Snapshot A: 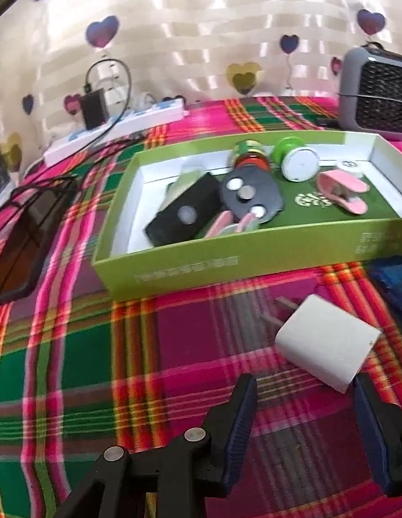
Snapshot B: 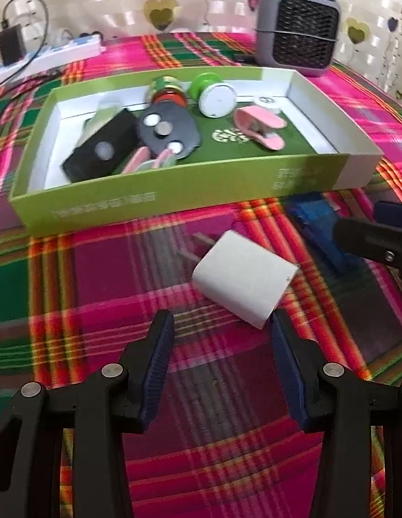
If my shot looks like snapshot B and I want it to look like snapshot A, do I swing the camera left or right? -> left
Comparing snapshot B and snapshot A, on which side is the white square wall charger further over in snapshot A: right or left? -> right
